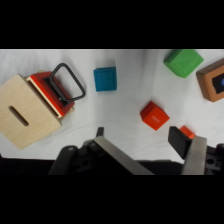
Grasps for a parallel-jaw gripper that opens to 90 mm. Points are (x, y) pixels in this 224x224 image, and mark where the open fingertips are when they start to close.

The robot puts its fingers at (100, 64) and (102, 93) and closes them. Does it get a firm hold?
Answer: Yes

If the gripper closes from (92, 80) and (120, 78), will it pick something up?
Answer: Yes

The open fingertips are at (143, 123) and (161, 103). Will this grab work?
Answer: Yes

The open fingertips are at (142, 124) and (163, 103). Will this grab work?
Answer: Yes

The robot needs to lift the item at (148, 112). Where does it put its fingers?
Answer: [[138, 118], [168, 112]]

